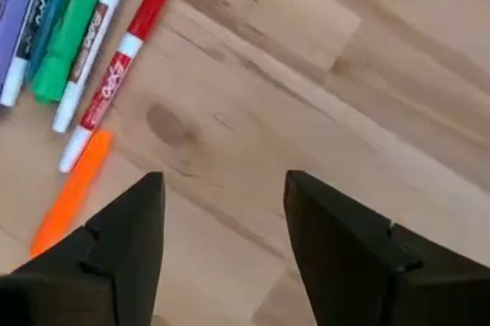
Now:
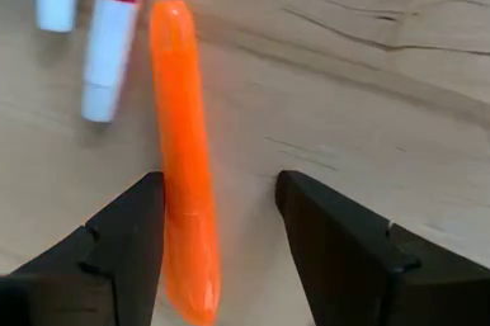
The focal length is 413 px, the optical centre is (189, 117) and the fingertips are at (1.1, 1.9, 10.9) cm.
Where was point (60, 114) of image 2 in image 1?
[47, 164]
